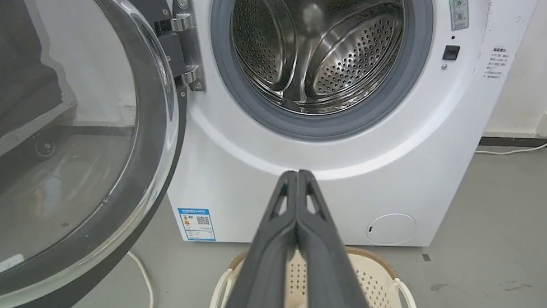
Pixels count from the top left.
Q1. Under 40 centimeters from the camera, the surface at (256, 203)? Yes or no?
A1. no

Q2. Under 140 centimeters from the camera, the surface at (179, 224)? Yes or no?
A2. yes

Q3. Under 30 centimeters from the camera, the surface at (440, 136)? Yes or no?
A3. no

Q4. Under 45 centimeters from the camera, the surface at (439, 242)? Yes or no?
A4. no

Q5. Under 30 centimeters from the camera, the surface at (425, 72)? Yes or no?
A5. no

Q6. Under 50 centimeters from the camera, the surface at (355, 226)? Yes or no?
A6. no

